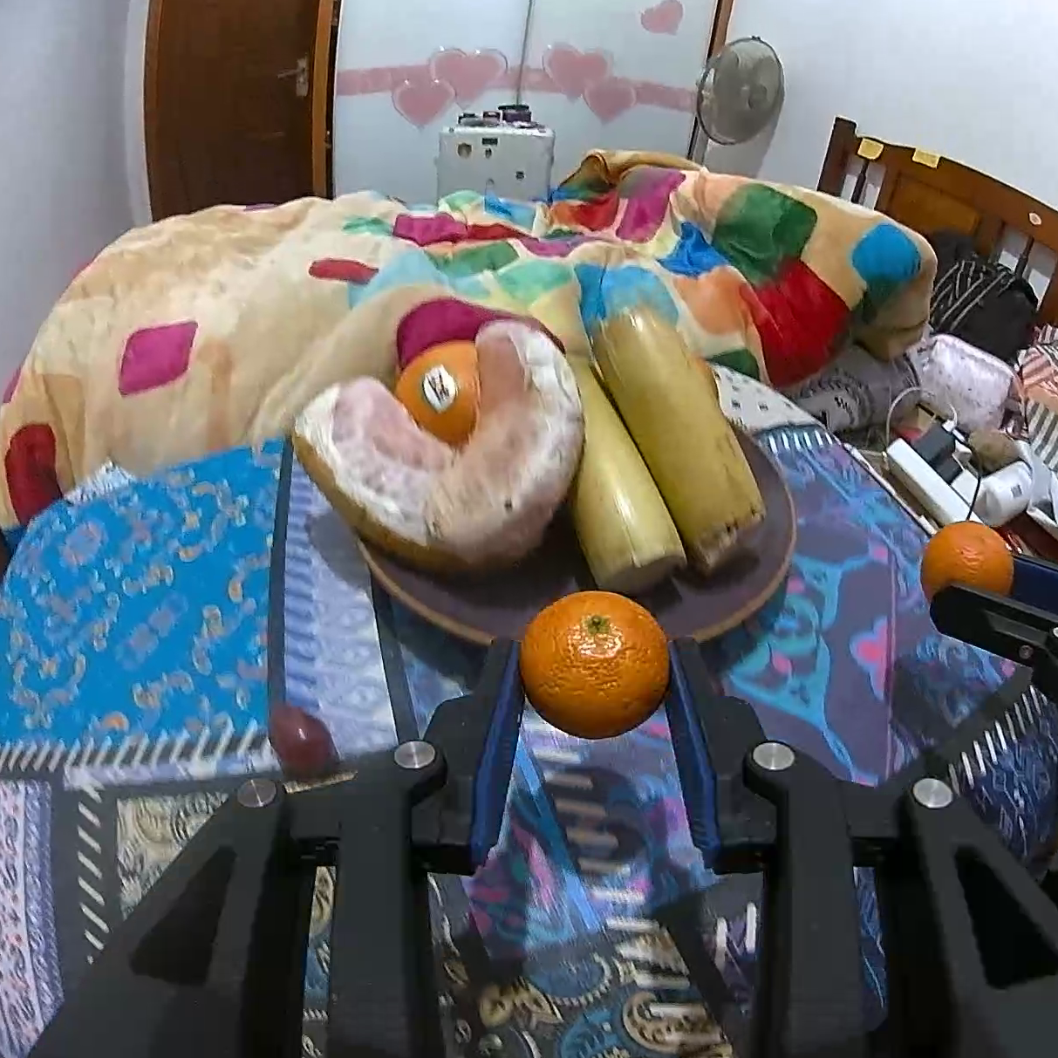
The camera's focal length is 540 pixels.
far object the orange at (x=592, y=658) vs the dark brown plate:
the dark brown plate
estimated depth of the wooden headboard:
85.5cm
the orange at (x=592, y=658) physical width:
3.1cm
